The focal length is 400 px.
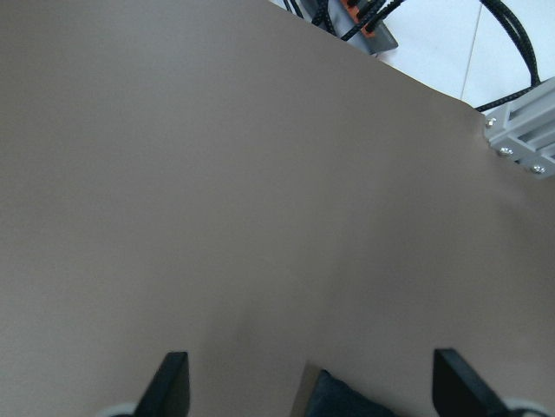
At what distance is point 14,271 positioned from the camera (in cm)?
20.8

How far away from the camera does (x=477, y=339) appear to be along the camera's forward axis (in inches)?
10.97

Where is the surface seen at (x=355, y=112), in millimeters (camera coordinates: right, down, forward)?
(59, -74, 304)

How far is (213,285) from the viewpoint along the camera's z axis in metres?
0.236

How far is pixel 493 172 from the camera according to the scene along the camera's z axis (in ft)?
1.072

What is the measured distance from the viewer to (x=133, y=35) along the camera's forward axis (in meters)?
0.266

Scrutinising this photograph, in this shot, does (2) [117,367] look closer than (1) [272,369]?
Yes

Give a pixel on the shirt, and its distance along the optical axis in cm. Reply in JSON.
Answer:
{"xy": [334, 399], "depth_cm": 23.5}

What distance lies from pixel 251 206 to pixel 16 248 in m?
0.131

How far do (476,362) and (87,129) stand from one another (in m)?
0.293

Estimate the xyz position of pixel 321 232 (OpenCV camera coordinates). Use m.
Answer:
(0.029, 0.014, 0.269)

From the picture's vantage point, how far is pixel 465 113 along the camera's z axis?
0.332 m

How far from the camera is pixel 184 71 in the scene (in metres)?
0.271

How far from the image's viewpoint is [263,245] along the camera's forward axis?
0.834 ft

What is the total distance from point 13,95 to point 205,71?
4.59 inches

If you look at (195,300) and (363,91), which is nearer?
(195,300)

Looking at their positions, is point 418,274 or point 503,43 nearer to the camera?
point 418,274

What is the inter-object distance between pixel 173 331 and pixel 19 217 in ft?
0.339
